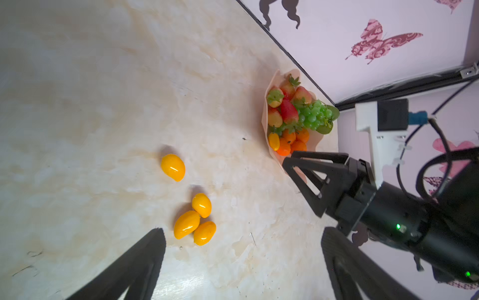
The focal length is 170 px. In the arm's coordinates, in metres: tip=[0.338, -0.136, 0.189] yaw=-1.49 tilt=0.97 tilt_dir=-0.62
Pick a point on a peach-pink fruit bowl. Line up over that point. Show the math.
Peach-pink fruit bowl: pixel (266, 121)
Going straight down, the gripper lands at: (151, 207)
Error right in the picture ~ 0.182 m
Error up in the picture ~ 0.140 m
Picture right, in the arm's axes = (cos(yaw), sin(yaw)) = (cos(-1.49), sin(-1.49)) = (0.081, -0.997)
Picture up, in the arm's axes = (-sin(yaw), cos(yaw)) = (0.997, 0.081)
Move = error right * picture right + error up * picture up = 0.182 * (0.081, -0.997) + 0.140 * (0.997, 0.081) = (0.154, -0.170) m
Target = tip + move = (0.338, -0.136) + (0.154, -0.170) = (0.492, -0.306) m
Distance to move = sqrt(0.154**2 + (-0.170)**2) = 0.229 m
Lined up before moving (within 0.02 m)? 0.229 >= 0.02, so no
